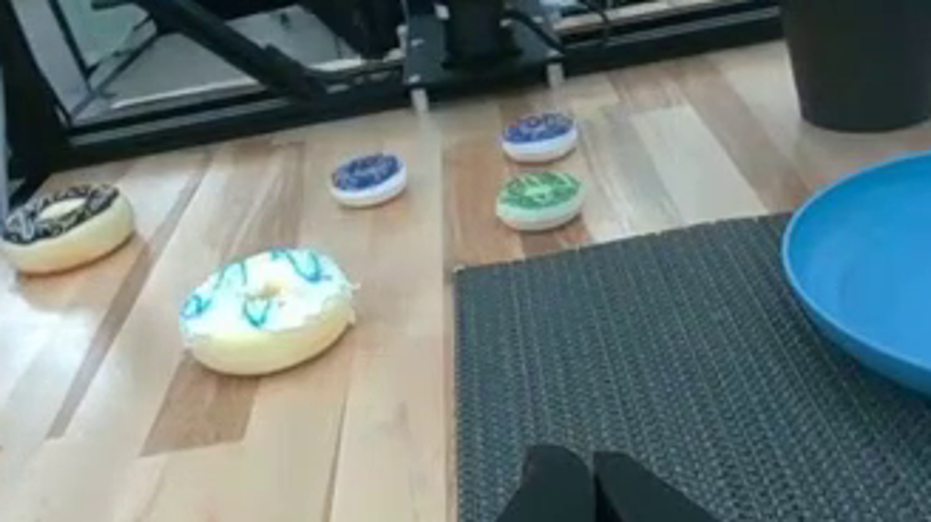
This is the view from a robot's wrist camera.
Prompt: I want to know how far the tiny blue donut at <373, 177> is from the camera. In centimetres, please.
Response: Around 58.8cm.

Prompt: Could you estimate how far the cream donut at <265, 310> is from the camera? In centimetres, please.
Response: About 42.7cm.

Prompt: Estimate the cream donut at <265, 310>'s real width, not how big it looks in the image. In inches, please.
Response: Roughly 3.1in.

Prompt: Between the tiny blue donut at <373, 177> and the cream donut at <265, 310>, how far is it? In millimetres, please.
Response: Around 186mm, point to point.

